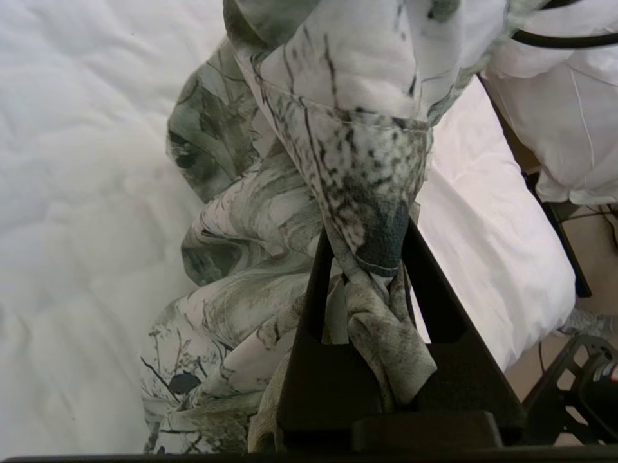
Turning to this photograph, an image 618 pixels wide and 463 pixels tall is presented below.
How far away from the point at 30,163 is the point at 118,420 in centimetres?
21.6

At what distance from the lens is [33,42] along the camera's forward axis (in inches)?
14.29

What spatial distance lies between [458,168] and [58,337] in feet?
1.563

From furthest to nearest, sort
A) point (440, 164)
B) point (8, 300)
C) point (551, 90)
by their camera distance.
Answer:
point (551, 90) → point (440, 164) → point (8, 300)

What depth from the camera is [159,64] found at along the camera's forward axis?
0.406m

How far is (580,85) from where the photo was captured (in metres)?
1.025

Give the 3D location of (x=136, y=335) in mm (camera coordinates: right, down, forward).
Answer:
(-140, 86, 347)

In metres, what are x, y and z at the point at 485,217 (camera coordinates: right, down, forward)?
(0.226, -0.018, 0.523)

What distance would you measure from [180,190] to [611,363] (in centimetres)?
55.8

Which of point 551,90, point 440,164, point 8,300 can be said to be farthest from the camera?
point 551,90

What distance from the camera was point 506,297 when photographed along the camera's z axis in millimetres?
518

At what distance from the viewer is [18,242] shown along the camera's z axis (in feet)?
1.068

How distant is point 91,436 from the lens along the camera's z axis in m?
0.327

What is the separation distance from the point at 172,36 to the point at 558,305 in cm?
60.5

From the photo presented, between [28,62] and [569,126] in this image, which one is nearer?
[28,62]

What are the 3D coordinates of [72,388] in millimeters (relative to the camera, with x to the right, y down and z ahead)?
(-184, 122, 331)

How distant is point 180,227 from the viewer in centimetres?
38.5

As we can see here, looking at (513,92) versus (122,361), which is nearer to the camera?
(122,361)

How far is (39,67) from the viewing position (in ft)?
1.182

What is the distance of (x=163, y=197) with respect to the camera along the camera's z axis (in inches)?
15.12

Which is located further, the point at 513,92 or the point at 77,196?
the point at 513,92

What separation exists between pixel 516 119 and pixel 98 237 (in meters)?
1.218

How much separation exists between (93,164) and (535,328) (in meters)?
0.556
